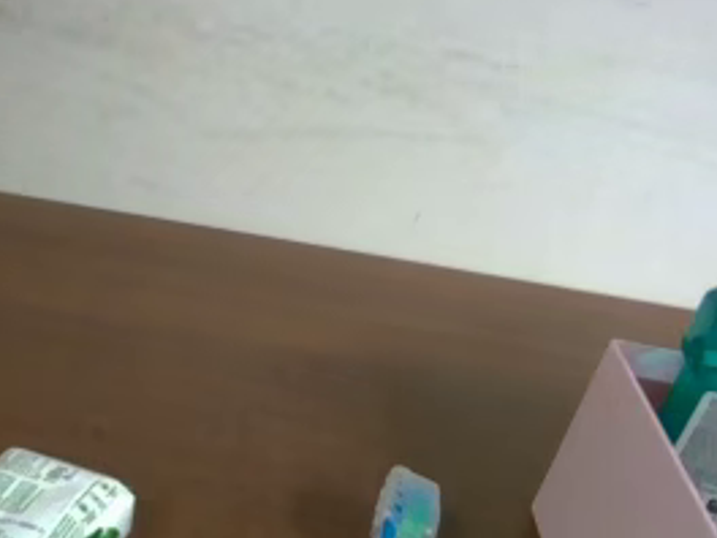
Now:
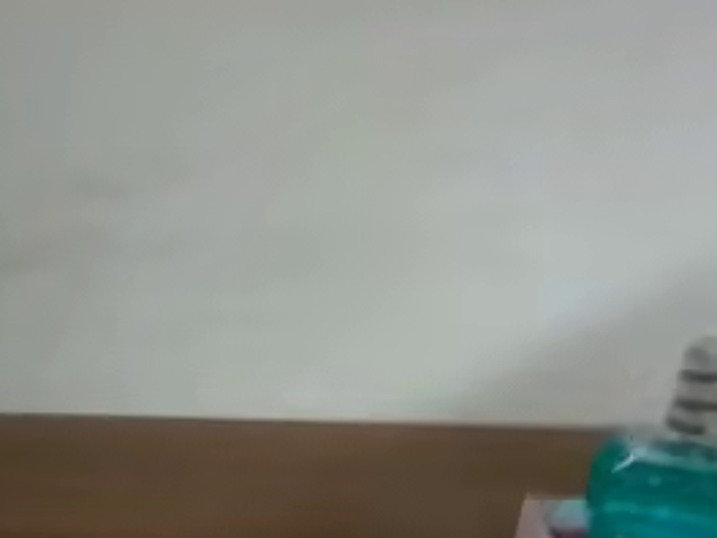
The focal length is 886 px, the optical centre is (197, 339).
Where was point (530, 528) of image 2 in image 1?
[614, 368]
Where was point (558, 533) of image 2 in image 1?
[640, 379]
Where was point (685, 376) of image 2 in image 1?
out of view
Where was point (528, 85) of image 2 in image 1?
out of view
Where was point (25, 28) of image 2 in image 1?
out of view
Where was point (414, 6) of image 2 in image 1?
out of view
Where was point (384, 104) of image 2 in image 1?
out of view
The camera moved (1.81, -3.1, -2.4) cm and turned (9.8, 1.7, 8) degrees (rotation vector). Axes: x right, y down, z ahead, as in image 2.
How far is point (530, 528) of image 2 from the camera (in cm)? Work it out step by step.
In image 1: (614, 368)
Lens distortion: small
Corrected for the turn = (614, 368) rotated by (-9.8, -1.7, -8) degrees = (599, 463)
Parallax in x = 599 - 530 = 69 px
Pixels from centre = 599 - 197 = 402 px
Depth = (focal length * move right - pixels from centre * move ahead) / parallax = (886 * 1.81 - 402 * (-2.4)) / 69 = (1603.66 - (-964.8)) / 69 = 2568.46 / 69 = 37.2 cm
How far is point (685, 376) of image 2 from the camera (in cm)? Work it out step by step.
In image 1: out of view, so can't triangulate
Estimated depth ≈ 32.7 cm
